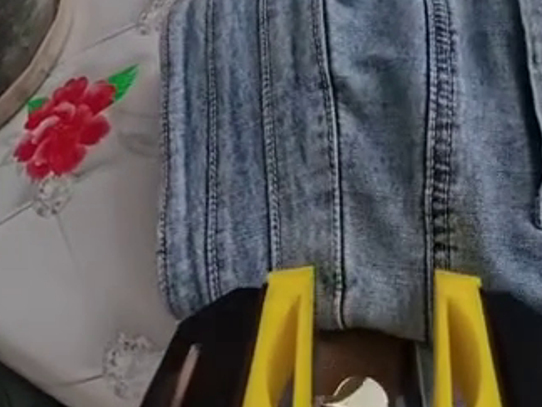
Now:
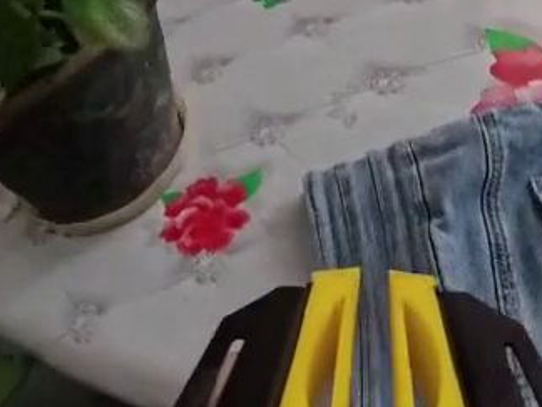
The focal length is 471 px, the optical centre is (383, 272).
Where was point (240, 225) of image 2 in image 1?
[96, 139]
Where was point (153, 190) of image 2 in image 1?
[12, 96]
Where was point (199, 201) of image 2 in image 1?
[62, 108]
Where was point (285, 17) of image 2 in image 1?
out of view
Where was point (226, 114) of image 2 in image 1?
out of view
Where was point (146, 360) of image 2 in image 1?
out of view
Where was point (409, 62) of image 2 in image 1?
out of view
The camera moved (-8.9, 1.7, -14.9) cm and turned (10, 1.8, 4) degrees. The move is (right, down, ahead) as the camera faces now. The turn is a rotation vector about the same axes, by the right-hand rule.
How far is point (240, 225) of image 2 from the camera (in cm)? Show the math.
In image 1: (96, 139)
Lens distortion: too large to triangulate
Estimated depth ≈ 47.2 cm
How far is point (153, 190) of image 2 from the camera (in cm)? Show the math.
In image 1: (12, 96)
Lens distortion: too large to triangulate
Estimated depth ≈ 47.8 cm
